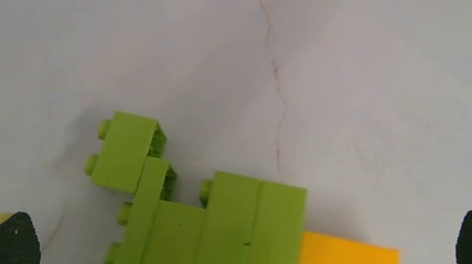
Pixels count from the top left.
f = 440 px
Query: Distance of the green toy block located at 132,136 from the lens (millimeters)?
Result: 182 mm.
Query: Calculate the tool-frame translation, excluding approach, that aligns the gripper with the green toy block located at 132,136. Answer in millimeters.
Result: Left: 47 mm; down: 31 mm.
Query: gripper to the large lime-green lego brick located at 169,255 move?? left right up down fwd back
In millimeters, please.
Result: Left: 29 mm; down: 62 mm; forward: 48 mm.
